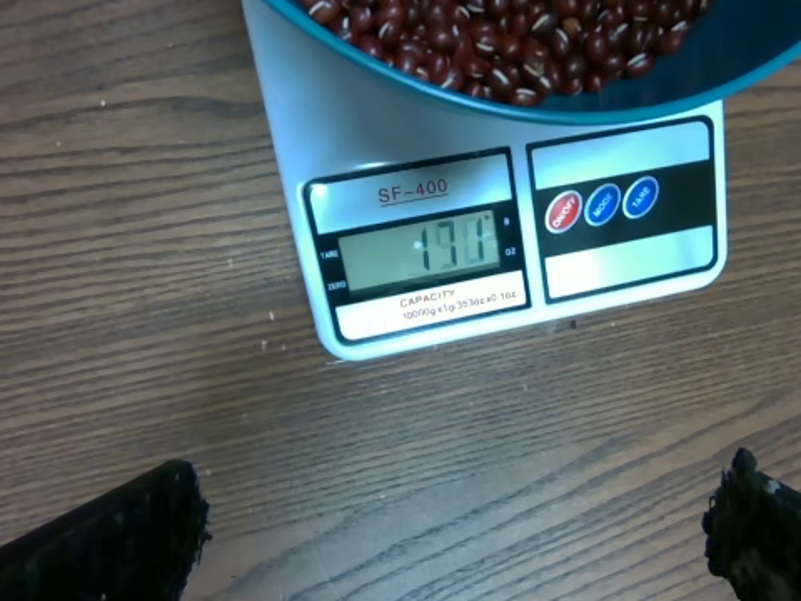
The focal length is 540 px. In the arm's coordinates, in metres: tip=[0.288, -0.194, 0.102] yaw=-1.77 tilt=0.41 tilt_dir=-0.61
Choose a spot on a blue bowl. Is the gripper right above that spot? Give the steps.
Blue bowl: pixel (755, 34)
Spot straight below the gripper: (417, 366)
Error right in the image ≈ 0.067 m
Error up in the image ≈ 0.092 m
Image right, in the arm's axes = (cos(yaw), sin(yaw)) = (cos(-1.77), sin(-1.77)) = (-0.198, -0.980)
Image up, in the arm's axes = (-sin(yaw), cos(yaw)) = (0.980, -0.198)
Move = error right * image right + error up * image up = 0.067 * (-0.198, -0.980) + 0.092 * (0.980, -0.198) = (0.077, -0.084) m
Goal = tip + move = (0.288, -0.194) + (0.077, -0.084) = (0.365, -0.278) m
Distance to move = sqrt(0.077^2 + (-0.084)^2) = 0.114 m
Lined up (within 0.02 m)? 0.114 >= 0.02, so no
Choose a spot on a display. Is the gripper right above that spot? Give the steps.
Display: pixel (439, 247)
Spot straight below the gripper: (417, 366)
Error right in the image ≈ 0.006 m
Error up in the image ≈ 0.045 m
Image right, in the arm's axes = (cos(yaw), sin(yaw)) = (cos(-1.77), sin(-1.77)) = (-0.198, -0.980)
Image up, in the arm's axes = (-sin(yaw), cos(yaw)) = (0.980, -0.198)
Move = error right * image right + error up * image up = 0.006 * (-0.198, -0.980) + 0.045 * (0.980, -0.198) = (0.043, -0.015) m
Goal = tip + move = (0.288, -0.194) + (0.043, -0.015) = (0.331, -0.209) m
Distance to move = sqrt(0.043^2 + (-0.015)^2) = 0.046 m
Lined up (within 0.02 m)? 0.046 >= 0.02, so no
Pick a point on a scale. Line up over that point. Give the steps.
Scale: pixel (488, 224)
Spot straight below the gripper: (417, 366)
Error right in the image ≈ 0.022 m
Error up in the image ≈ 0.052 m
Image right, in the arm's axes = (cos(yaw), sin(yaw)) = (cos(-1.77), sin(-1.77)) = (-0.198, -0.980)
Image up, in the arm's axes = (-sin(yaw), cos(yaw)) = (0.980, -0.198)
Move = error right * image right + error up * image up = 0.022 * (-0.198, -0.980) + 0.052 * (0.980, -0.198) = (0.047, -0.032) m
Goal = tip + move = (0.288, -0.194) + (0.047, -0.032) = (0.335, -0.226) m
Distance to move = sqrt(0.047^2 + (-0.032)^2) = 0.057 m
Already lined up (within 0.02 m)? 0.057 >= 0.02, so no
